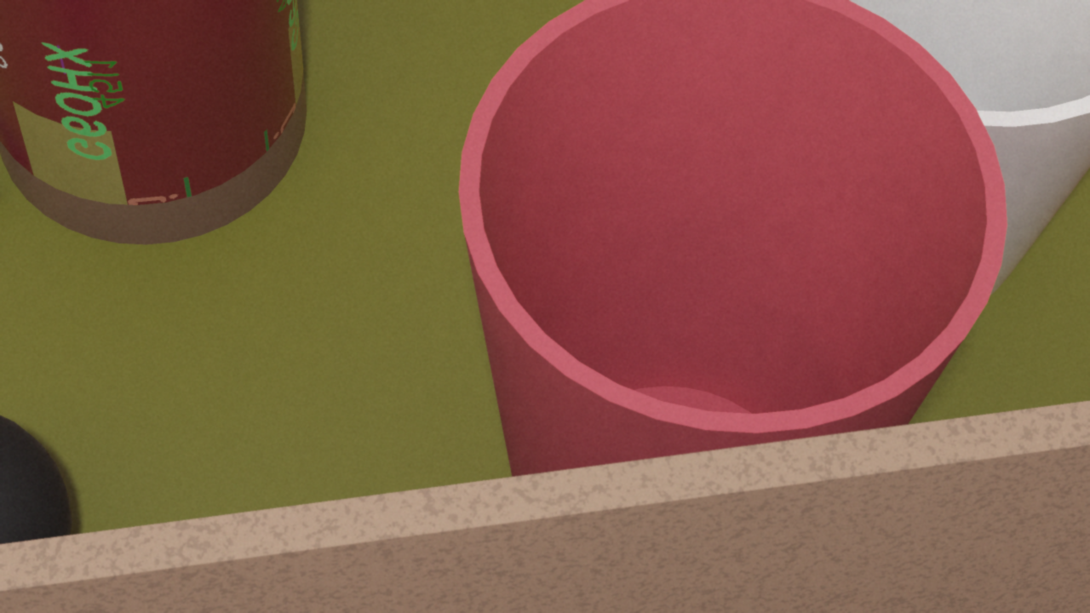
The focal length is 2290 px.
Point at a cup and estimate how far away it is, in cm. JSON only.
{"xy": [722, 227], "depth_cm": 40.8}
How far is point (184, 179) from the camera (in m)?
0.449
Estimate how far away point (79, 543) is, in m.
0.248
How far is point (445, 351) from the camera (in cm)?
45.6
